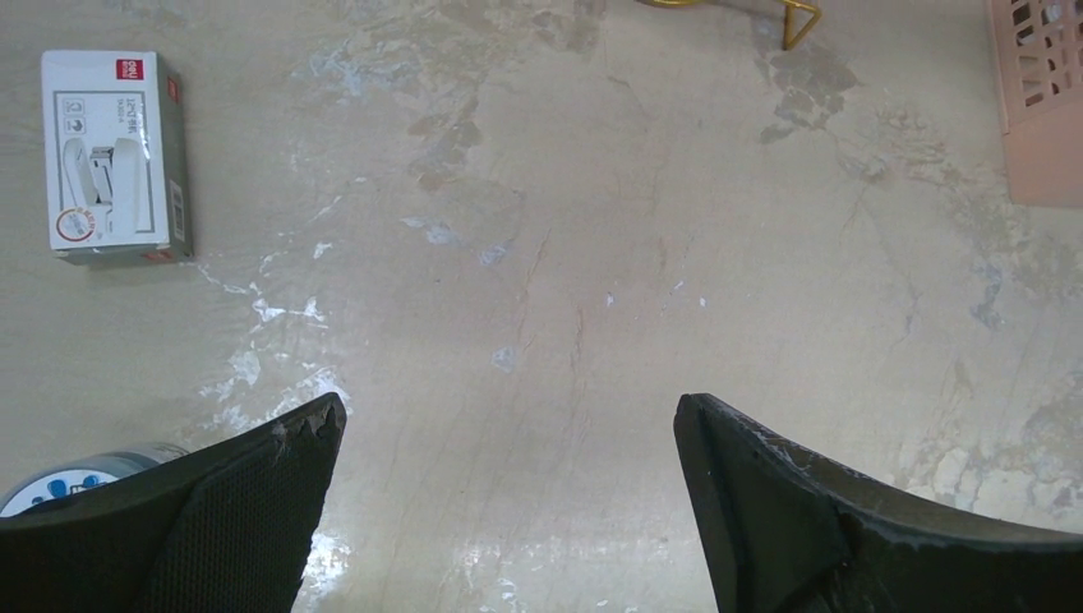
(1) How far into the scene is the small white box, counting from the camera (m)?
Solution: 0.287m.
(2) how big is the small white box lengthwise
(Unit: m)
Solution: 0.110m.
